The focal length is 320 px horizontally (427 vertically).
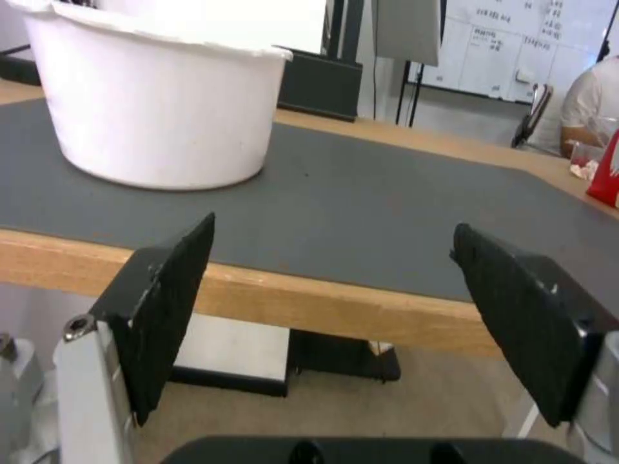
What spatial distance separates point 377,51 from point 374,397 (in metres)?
1.594

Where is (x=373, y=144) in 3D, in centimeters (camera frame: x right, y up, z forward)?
(11.2, 11.7, 54.2)

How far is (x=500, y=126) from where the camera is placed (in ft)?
9.946

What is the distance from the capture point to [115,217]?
0.220m

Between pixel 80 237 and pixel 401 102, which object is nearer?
pixel 80 237

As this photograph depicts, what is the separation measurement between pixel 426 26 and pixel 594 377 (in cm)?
189.3

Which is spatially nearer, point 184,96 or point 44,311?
point 184,96

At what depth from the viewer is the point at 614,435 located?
69 millimetres

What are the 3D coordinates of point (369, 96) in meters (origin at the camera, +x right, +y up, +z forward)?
(0.582, 0.984, 2.982)

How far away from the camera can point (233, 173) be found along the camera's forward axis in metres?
0.282

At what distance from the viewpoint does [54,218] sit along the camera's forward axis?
208mm

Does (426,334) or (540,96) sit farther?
(540,96)

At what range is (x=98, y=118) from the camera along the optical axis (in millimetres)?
228

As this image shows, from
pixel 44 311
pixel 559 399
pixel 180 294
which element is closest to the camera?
pixel 559 399

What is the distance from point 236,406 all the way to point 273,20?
0.901 m

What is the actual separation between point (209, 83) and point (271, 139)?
0.221 metres

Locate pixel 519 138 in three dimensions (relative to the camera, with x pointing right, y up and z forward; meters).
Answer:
(1.478, 0.499, 2.170)

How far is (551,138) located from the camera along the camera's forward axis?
6.501ft

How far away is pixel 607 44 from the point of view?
103.96 inches

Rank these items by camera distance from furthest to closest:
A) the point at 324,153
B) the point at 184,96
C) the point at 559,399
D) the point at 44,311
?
the point at 44,311 → the point at 324,153 → the point at 184,96 → the point at 559,399

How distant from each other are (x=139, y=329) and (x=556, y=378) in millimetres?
108

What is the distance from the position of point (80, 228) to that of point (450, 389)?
4.612 feet

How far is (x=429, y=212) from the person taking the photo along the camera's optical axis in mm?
325
